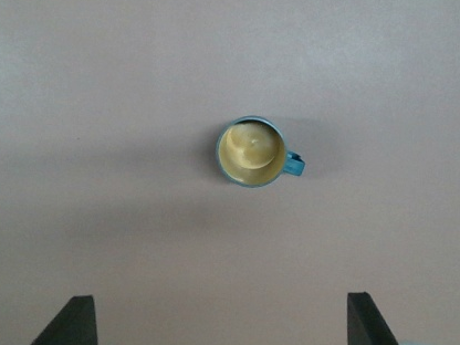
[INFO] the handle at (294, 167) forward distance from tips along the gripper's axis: 40 cm
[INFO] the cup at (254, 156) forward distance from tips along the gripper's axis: 43 cm
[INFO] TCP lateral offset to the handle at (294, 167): right: 7 cm
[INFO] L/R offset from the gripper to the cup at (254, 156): right: 2 cm
